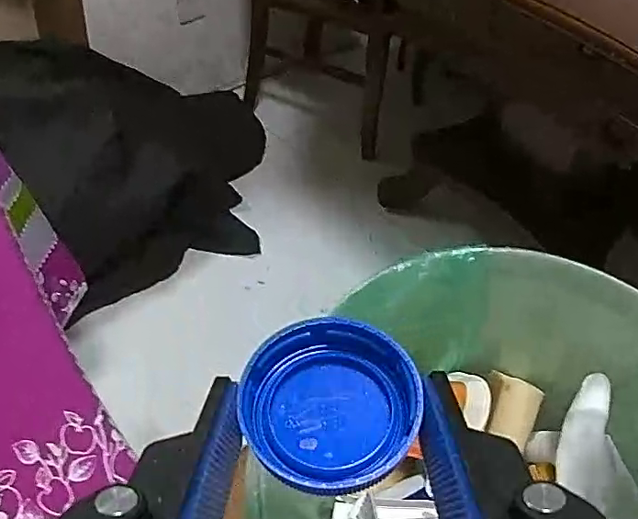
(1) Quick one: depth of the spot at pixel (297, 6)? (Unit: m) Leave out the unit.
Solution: 1.332
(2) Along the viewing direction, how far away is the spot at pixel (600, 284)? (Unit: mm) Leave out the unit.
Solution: 282
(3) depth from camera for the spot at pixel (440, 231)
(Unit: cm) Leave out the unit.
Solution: 133.1
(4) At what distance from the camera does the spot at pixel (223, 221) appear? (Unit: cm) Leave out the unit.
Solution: 130.6
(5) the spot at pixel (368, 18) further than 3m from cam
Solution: No
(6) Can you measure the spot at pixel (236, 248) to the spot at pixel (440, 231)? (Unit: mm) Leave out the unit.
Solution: 484
